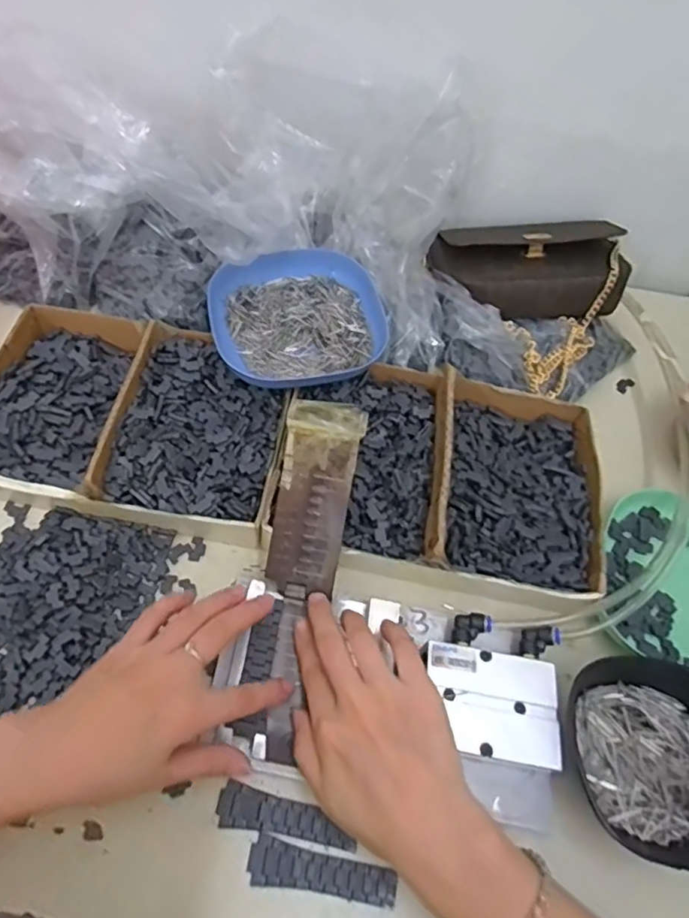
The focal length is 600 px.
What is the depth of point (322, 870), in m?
0.348
